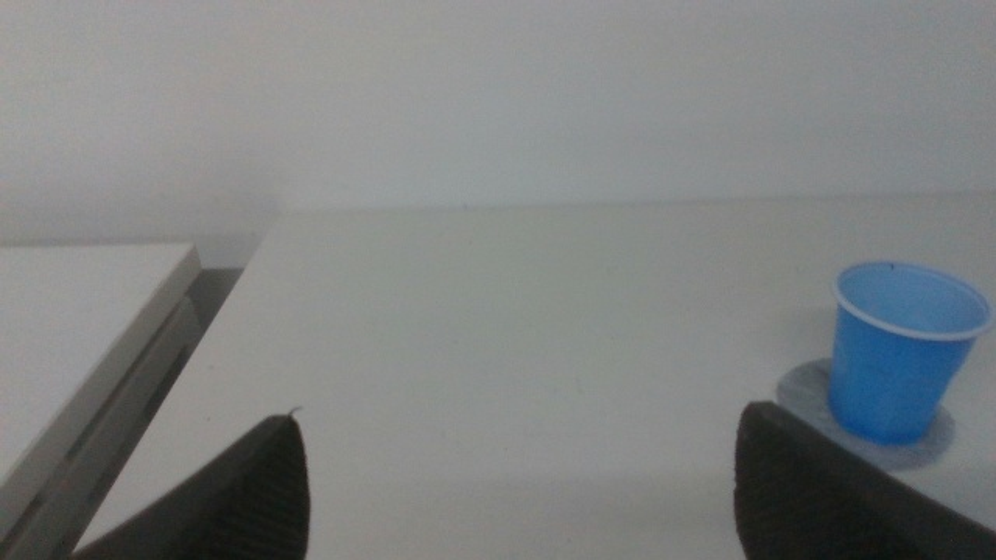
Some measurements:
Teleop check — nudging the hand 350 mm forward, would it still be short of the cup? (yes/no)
No.

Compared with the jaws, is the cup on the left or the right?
Right.

